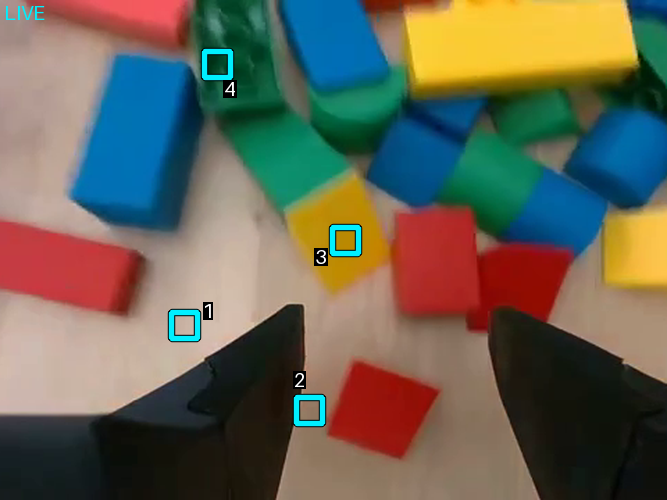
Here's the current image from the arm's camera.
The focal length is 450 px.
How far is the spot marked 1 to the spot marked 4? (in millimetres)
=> 103
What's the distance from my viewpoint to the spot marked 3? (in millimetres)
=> 174
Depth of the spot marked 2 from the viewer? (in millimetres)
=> 170
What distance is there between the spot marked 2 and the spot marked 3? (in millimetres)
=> 66
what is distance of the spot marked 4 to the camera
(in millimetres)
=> 180
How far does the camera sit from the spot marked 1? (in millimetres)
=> 177
